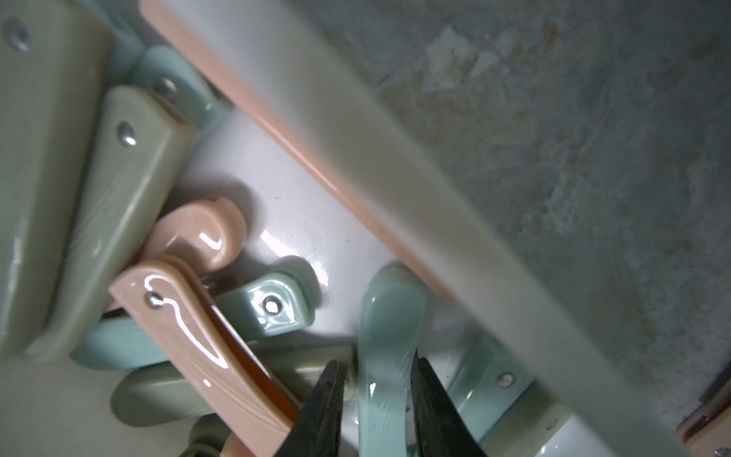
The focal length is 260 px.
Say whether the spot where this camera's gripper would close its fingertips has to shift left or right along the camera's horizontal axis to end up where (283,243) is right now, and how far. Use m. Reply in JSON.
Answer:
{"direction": "left", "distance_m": 0.032}

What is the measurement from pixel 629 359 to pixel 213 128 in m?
0.18

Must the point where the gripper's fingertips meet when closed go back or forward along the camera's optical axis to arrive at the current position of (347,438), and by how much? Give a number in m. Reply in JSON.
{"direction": "forward", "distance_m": 0.021}

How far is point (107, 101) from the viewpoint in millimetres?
63

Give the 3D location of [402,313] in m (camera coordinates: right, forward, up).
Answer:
(0.011, 0.086, -0.028)

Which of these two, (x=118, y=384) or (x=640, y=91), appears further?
(x=118, y=384)

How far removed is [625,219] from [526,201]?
3.6 cm

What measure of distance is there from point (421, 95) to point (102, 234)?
9.9cm

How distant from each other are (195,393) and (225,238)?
6.4 centimetres

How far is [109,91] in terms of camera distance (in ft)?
0.21

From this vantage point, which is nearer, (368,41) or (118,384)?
(368,41)

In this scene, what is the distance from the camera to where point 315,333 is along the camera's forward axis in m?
0.10

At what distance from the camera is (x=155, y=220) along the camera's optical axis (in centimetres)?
7.8

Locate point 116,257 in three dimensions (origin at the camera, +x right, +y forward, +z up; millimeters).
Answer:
(-75, 75, -9)

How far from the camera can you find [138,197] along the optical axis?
0.07m

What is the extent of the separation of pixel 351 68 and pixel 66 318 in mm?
115

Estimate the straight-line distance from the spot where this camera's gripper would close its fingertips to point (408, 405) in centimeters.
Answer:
2.3

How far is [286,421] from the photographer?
8.7 centimetres

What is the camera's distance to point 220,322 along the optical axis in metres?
0.08

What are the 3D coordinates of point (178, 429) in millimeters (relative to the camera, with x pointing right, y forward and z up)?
(-80, 106, -79)

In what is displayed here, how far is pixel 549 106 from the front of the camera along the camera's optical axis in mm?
79

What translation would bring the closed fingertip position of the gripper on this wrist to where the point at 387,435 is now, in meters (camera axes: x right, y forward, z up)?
(0.006, 0.003, -0.024)

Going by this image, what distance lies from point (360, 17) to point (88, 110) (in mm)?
74

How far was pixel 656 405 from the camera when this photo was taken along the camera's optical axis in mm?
114

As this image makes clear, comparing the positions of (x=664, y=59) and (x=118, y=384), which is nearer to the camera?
(x=664, y=59)
